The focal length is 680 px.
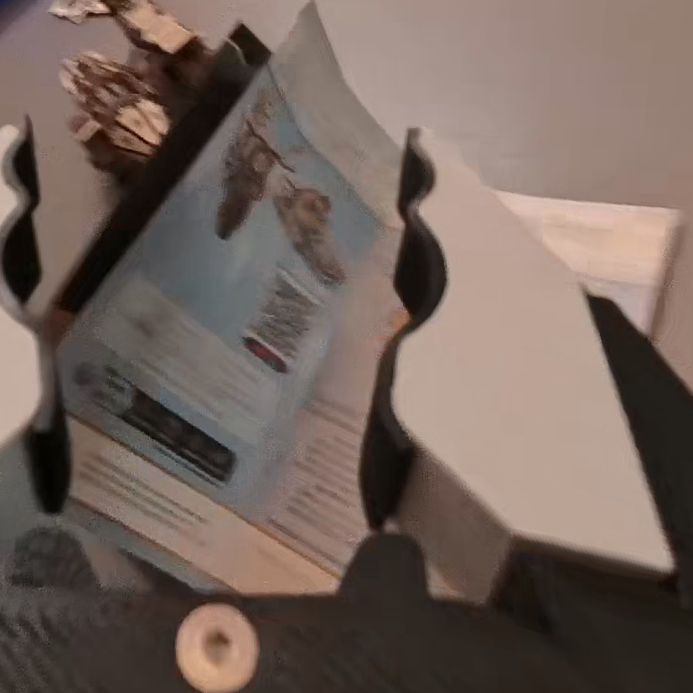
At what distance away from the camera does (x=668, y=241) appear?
0.744 feet

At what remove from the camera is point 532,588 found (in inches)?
2.82

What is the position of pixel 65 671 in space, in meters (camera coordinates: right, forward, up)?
(-0.021, 0.053, -0.023)

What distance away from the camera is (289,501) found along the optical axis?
0.239 metres

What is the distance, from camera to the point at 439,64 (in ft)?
0.957

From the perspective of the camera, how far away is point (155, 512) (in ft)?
0.697

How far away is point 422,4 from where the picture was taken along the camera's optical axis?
1.023 feet

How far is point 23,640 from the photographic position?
0.175ft

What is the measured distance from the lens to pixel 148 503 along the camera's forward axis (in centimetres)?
21.0

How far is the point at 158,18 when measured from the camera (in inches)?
12.47
